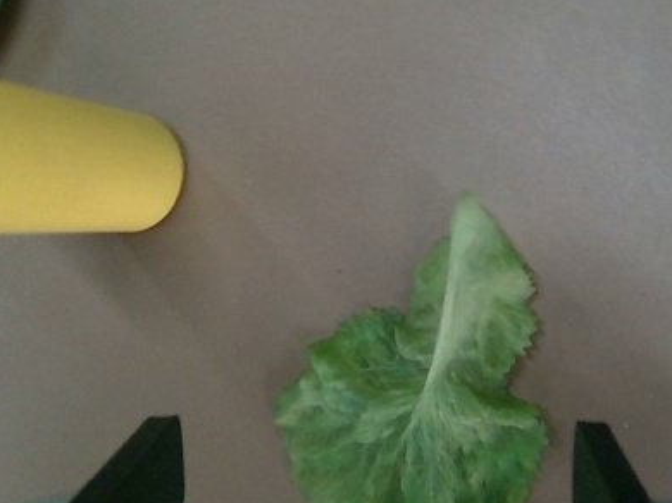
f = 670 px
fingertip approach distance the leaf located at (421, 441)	12 cm
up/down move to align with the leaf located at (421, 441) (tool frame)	6 cm down
